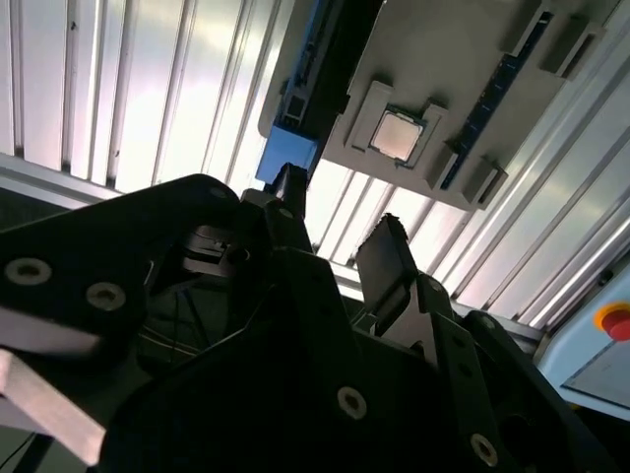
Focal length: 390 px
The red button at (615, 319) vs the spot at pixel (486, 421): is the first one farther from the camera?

Yes.

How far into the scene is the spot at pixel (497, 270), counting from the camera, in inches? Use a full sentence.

Seen from the camera, the spot at pixel (497, 270) lies at a depth of 15.6 inches.

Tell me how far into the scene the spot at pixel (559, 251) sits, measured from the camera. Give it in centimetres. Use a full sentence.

The camera sees the spot at pixel (559, 251) at a depth of 38.3 centimetres.

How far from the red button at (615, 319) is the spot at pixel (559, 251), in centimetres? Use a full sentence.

Taking depth into account, the spot at pixel (559, 251) and the red button at (615, 319) are 7.9 centimetres apart.

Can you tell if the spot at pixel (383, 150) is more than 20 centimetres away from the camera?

Yes.

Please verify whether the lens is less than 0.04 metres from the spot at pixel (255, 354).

No.

